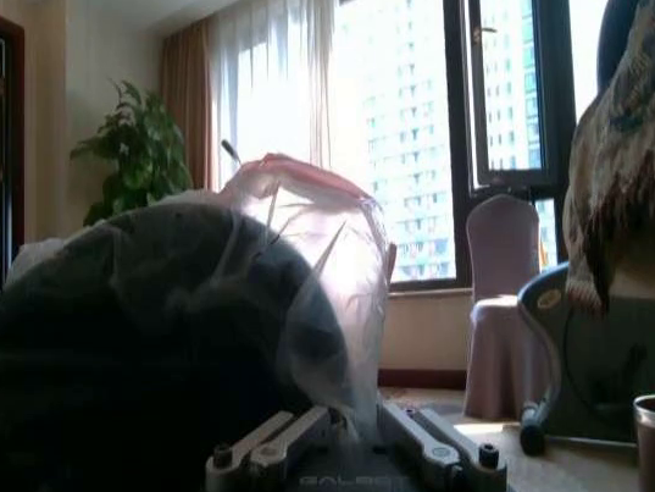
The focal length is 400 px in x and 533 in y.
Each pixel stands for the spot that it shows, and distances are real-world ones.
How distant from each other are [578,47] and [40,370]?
295.6 cm

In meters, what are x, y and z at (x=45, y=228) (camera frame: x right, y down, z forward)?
(-1.964, -0.088, 2.720)

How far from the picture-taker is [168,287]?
0.191 meters

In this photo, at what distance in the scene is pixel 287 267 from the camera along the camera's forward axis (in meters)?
0.199

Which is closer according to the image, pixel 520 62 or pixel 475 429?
pixel 475 429

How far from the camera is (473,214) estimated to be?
2437 millimetres

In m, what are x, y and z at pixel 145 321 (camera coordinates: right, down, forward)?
(-0.087, 0.027, 0.186)

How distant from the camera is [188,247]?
0.199m

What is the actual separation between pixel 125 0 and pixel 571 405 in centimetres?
343.6

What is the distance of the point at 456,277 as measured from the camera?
8.638ft

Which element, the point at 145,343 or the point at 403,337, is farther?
the point at 403,337

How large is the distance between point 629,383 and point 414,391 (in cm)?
120.8

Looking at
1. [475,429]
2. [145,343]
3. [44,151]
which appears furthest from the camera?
[44,151]

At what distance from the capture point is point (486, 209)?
95.18 inches

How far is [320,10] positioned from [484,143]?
1432 millimetres

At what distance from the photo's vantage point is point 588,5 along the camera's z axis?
2.451 m

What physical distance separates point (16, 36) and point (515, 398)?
145.62 inches

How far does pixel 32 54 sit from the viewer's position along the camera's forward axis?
291.5cm

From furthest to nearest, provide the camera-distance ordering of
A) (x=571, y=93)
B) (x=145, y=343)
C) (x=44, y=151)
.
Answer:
(x=44, y=151)
(x=571, y=93)
(x=145, y=343)

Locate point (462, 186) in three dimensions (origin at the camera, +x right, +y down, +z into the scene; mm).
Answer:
(899, -295, 2677)

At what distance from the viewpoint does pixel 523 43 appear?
8.310 feet

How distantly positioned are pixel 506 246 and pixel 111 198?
2.494 meters

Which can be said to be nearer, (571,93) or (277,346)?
(277,346)
